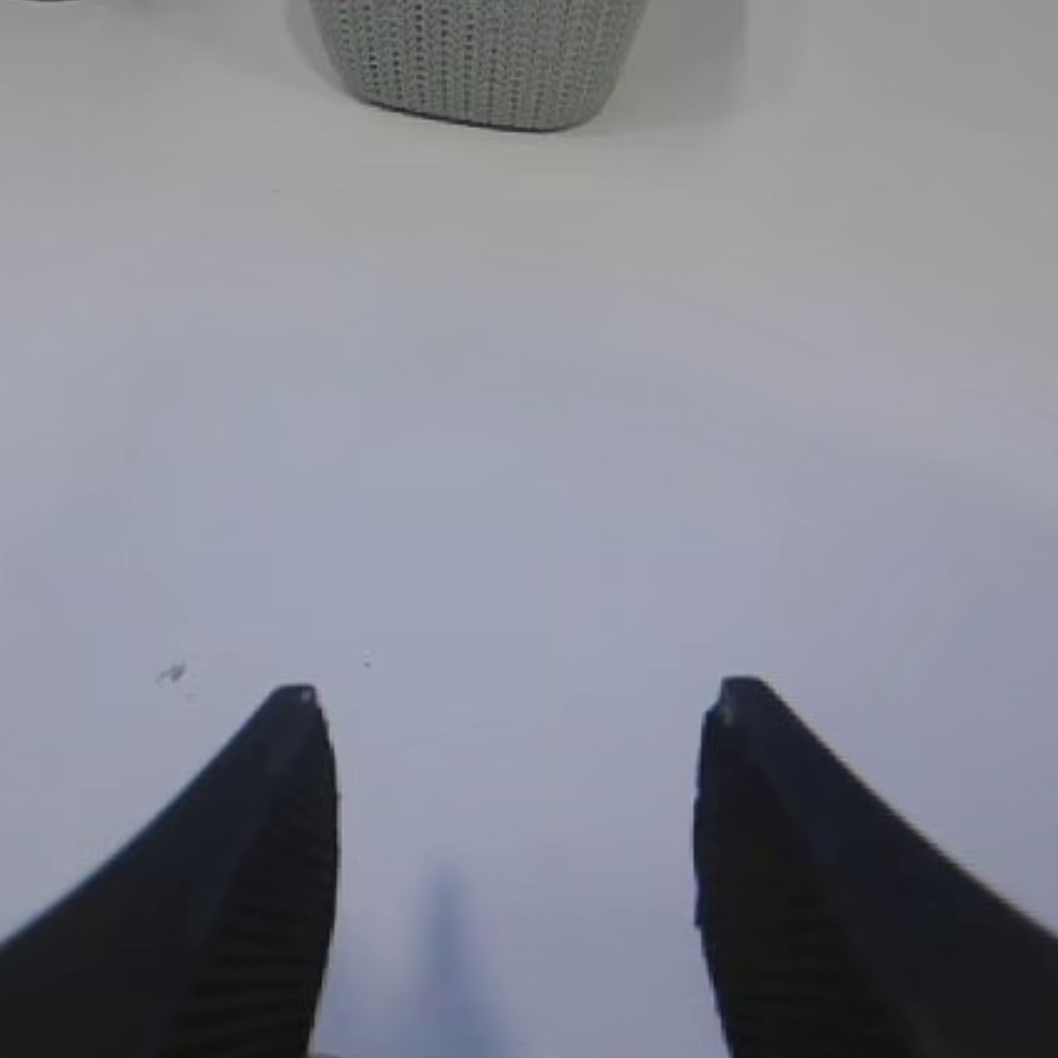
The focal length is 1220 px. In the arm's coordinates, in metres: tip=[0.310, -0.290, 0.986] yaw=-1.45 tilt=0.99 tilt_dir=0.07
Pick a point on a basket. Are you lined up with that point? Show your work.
Basket: pixel (515, 41)
Going straight down, the gripper lands at: (423, 1037)
Offset right in the image ≈ 0.027 m
Offset up in the image ≈ 0.363 m
Image right, in the arm's axes = (cos(yaw), sin(yaw)) = (cos(-1.45), sin(-1.45)) = (0.121, -0.993)
Image up, in the arm's axes = (-sin(yaw), cos(yaw)) = (0.993, 0.121)
Move = offset right * image right + offset up * image up = 0.027 * (0.121, -0.993) + 0.363 * (0.993, 0.121) = (0.364, 0.017) m
Target = tip + move = (0.310, -0.290) + (0.364, 0.017) = (0.674, -0.273) m
Length of the move = sqrt(0.364^2 + 0.017^2) = 0.364 m
Lined up (within 0.02 m)? 0.364 >= 0.02, so no
